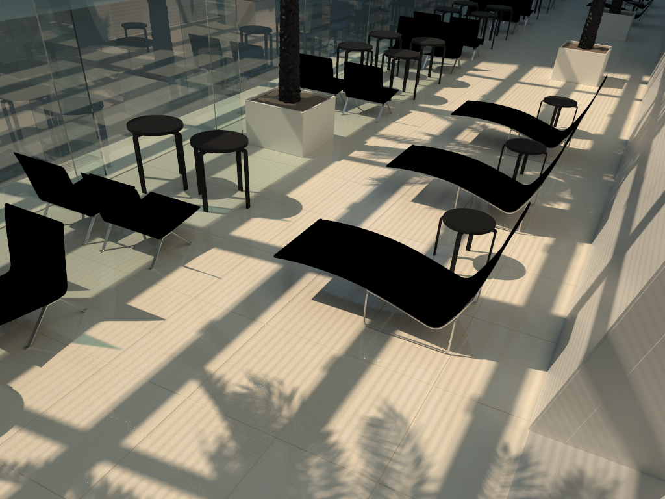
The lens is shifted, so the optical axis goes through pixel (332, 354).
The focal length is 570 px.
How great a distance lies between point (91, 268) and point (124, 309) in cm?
87

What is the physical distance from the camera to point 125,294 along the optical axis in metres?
5.49

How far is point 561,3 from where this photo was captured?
2208cm

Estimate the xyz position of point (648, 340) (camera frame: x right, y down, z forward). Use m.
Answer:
(1.97, -0.09, 3.52)

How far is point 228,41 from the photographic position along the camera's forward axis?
26.8 feet

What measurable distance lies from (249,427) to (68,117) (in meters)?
4.69

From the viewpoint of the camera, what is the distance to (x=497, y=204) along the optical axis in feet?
22.3

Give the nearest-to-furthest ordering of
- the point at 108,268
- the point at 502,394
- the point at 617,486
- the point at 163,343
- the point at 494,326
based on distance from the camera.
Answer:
the point at 617,486
the point at 502,394
the point at 163,343
the point at 494,326
the point at 108,268

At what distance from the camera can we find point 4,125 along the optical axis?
19.7 feet

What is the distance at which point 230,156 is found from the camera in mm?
8317

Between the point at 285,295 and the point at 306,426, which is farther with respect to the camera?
the point at 285,295

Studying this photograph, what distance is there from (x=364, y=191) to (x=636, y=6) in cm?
1949

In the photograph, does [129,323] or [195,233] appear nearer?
[129,323]

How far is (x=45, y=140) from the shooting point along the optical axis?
648 cm

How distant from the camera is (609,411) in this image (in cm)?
393

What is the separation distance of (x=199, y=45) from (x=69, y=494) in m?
6.98

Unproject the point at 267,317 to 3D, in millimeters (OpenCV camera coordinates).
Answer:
(-606, -352, 5313)

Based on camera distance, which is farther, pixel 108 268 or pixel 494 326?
pixel 108 268

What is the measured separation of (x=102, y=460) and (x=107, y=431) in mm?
282

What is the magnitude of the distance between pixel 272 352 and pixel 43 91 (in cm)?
416

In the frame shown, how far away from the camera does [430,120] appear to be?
1009 centimetres

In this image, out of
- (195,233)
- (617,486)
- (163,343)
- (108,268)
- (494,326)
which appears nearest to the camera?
(617,486)

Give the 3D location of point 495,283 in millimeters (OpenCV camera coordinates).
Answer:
(1716, -752, 5971)
